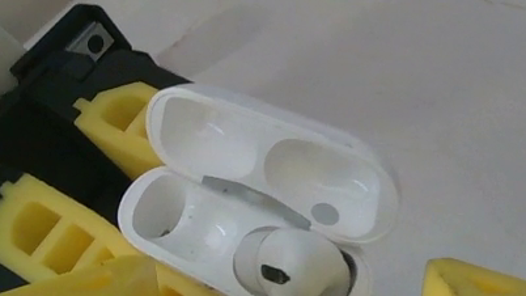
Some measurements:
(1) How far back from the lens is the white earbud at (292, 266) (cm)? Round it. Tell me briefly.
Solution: 10 cm or so.
